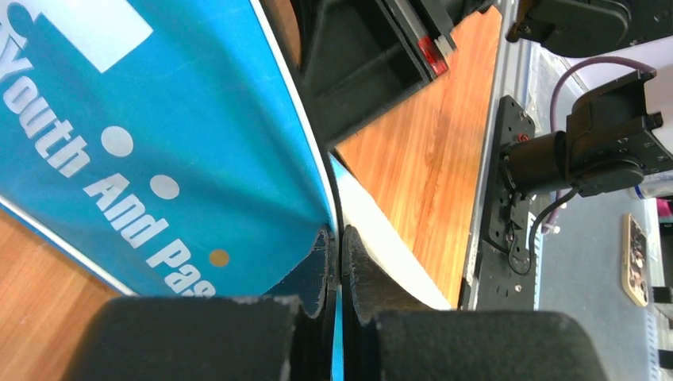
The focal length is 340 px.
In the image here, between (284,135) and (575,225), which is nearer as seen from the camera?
(284,135)

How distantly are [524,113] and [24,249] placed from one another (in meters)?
0.489

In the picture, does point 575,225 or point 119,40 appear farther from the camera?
point 575,225

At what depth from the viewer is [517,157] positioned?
1.228 ft

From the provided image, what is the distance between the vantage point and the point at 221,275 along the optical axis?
16.3cm

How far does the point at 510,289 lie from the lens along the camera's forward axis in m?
0.361

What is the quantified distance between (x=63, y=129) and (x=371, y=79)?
0.141 metres

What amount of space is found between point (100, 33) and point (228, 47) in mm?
54

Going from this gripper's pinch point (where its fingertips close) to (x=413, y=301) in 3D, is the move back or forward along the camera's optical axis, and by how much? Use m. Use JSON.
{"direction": "back", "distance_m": 0.072}

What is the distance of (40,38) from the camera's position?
13.8 cm

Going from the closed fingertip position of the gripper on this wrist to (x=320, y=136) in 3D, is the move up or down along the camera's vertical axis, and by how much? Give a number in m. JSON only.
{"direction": "up", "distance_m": 0.040}

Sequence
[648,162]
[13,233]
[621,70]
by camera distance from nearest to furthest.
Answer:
[13,233]
[648,162]
[621,70]

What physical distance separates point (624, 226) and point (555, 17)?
0.564 metres

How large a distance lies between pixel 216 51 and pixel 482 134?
34.3 centimetres

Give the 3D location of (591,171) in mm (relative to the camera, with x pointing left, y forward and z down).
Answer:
(-227, 309, -21)

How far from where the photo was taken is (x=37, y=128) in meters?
0.149

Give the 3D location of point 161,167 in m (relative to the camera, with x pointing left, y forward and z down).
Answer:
(0.079, 0.149, -0.012)

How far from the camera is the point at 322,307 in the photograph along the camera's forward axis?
0.232 ft

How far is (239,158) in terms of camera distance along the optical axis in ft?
0.462

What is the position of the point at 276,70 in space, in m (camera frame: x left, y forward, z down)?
(0.025, 0.127, -0.046)

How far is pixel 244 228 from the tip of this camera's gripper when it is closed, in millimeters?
42

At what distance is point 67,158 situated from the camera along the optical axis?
0.152 m

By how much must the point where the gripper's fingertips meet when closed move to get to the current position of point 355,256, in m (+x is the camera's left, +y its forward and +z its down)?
(-0.006, -0.041, 0.002)

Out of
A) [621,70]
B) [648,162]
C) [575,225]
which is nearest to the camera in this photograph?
[648,162]

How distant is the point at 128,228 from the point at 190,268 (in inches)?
1.36

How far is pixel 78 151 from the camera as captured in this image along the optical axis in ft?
0.494

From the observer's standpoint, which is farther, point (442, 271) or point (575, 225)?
point (575, 225)
